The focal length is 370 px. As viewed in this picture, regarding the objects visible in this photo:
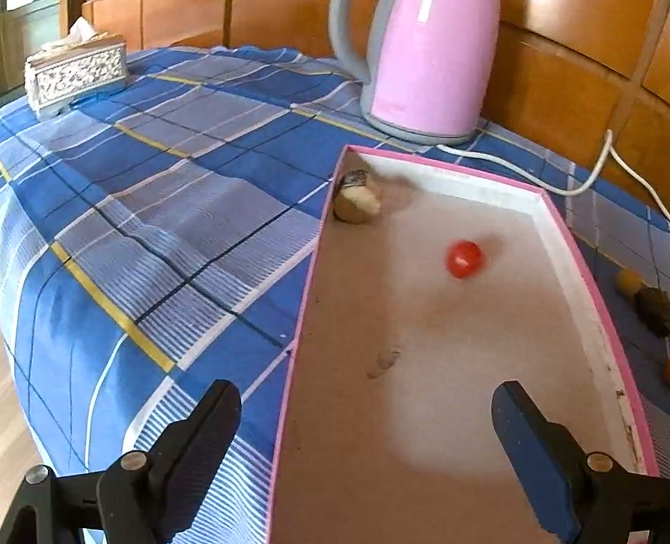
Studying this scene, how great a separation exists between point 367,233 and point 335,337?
9.2 centimetres

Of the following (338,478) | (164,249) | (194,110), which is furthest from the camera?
(194,110)

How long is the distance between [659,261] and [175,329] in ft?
1.58

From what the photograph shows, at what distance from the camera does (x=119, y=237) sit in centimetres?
23.4

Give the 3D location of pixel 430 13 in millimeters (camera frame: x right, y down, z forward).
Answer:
(88, -255, 293)

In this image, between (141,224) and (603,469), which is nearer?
(603,469)

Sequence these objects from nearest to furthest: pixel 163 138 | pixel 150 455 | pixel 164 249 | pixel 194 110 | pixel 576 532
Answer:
pixel 576 532, pixel 150 455, pixel 164 249, pixel 163 138, pixel 194 110

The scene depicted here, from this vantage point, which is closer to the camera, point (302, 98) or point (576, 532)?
point (576, 532)

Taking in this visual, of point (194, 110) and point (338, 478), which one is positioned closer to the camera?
point (338, 478)

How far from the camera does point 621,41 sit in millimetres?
316

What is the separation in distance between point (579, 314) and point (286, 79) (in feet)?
1.66

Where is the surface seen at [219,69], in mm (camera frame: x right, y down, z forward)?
(-201, -342, 546)

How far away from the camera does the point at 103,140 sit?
0.35m

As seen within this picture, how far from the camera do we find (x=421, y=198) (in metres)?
0.30

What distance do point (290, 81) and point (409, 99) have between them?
0.23 metres

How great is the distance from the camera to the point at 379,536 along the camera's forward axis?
0.407 ft

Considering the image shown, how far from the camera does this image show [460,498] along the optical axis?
5.38 inches

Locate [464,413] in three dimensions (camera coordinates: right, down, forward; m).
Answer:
(0.064, 0.070, 0.168)

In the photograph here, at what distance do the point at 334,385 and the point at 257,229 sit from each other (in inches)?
5.04

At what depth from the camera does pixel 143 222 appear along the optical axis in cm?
24.8

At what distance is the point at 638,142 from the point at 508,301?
1.333 ft

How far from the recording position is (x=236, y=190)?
0.29 m

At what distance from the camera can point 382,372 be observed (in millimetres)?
183
